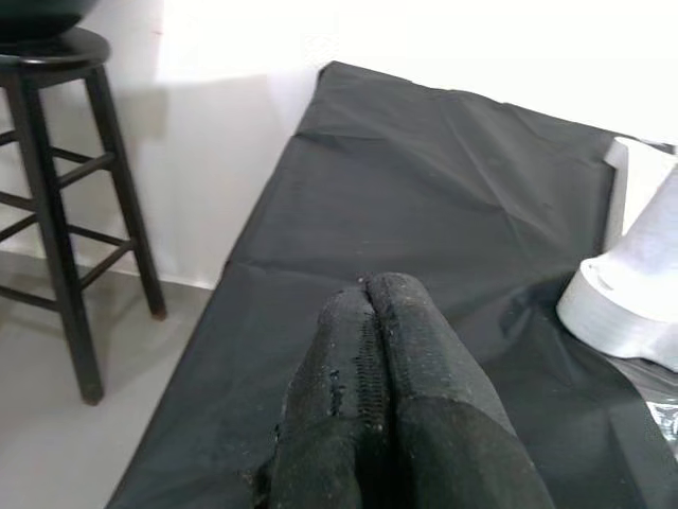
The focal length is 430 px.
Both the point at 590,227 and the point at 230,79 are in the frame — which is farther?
the point at 230,79

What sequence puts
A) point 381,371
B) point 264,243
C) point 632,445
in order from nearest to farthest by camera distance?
1. point 381,371
2. point 632,445
3. point 264,243

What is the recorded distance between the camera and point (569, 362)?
0.22 metres

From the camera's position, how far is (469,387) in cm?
6.1

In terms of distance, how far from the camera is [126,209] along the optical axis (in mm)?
792

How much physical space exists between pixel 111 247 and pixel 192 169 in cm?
24.4

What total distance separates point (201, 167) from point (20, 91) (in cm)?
30.3

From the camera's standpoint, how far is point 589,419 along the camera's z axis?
0.636ft

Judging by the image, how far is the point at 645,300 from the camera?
216 millimetres

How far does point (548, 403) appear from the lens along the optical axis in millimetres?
196

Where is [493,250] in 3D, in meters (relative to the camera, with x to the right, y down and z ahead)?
(0.098, -0.004, 0.277)

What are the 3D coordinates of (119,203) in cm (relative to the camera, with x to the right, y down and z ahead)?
(-40.7, -10.0, 78.6)

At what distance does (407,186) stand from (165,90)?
63.1 centimetres

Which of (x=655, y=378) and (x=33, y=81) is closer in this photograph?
(x=655, y=378)

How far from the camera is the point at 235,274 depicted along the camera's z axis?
221 millimetres

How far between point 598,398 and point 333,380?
19.6 cm

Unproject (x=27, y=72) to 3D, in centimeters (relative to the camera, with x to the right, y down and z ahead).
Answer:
(-42.5, -25.1, 58.0)

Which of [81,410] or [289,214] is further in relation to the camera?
[81,410]

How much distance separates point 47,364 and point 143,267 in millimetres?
251

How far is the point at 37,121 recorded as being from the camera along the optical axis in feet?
2.02

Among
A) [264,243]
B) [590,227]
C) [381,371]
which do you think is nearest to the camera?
[381,371]

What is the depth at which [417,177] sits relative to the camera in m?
0.34

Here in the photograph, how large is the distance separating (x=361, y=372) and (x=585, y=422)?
176 millimetres
